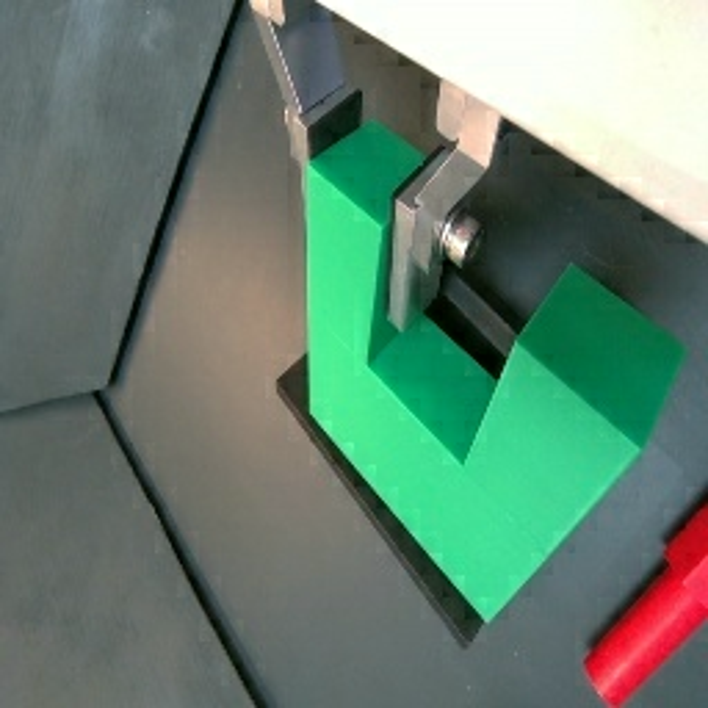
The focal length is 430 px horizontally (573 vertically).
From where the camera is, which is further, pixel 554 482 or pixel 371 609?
pixel 371 609

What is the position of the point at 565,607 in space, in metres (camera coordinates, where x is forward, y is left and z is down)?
(0.181, -0.093, 0.081)

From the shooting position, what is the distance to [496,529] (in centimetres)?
13.1

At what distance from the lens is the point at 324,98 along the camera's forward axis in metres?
0.128

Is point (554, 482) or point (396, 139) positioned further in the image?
point (396, 139)

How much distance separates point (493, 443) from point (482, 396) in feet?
0.097

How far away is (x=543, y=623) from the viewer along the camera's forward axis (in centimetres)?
18.6

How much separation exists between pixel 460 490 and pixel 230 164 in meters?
0.213

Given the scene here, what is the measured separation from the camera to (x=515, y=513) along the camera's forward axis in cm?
12.1

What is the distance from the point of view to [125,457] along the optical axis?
33.1 centimetres

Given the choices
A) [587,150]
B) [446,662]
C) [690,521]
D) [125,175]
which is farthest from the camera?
[125,175]

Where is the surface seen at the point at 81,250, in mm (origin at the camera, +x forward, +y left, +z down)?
(297, 183, -54)

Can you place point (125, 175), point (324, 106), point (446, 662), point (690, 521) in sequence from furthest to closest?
point (125, 175)
point (446, 662)
point (690, 521)
point (324, 106)

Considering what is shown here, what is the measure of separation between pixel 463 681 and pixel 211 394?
0.635ft

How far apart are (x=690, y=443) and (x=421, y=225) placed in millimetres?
129

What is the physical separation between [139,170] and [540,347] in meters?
0.274

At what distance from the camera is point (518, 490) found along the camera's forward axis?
116 millimetres

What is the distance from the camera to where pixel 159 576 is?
29.5cm

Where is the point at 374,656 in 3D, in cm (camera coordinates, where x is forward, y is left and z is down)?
(22.9, -1.5, 12.2)

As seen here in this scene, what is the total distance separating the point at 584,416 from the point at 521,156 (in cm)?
12.2

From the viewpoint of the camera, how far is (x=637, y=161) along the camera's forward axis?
61 millimetres

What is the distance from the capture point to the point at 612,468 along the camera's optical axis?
9.2 cm

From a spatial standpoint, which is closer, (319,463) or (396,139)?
(396,139)
